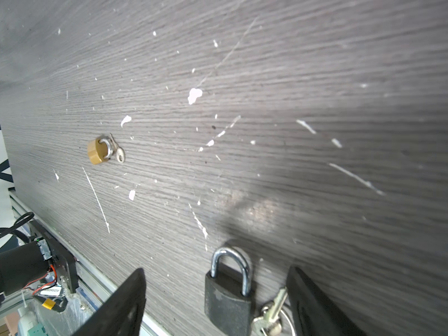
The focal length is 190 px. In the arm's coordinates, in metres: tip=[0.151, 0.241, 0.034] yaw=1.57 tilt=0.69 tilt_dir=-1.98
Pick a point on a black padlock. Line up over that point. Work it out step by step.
Black padlock: pixel (228, 302)
Spot straight below the gripper: (237, 255)
Error right in the image: about 0.000 m
Error up in the image: about -0.024 m
Image right, in the arm's axes = (cos(yaw), sin(yaw)) = (cos(1.57), sin(1.57)) = (0.001, 1.000)
Image up, in the arm's axes = (-sin(yaw), cos(yaw)) = (-1.000, 0.001)
Move = error right * image right + error up * image up = 0.000 * (0.001, 1.000) + (-0.024) * (-1.000, 0.001) = (0.024, 0.000) m
Target = tip + move = (0.151, 0.241) + (0.024, 0.000) = (0.175, 0.241) m
Length of the move = sqrt(0.024^2 + 0.000^2) = 0.024 m
Lined up before moving (within 0.02 m)? 0.024 >= 0.02, so no
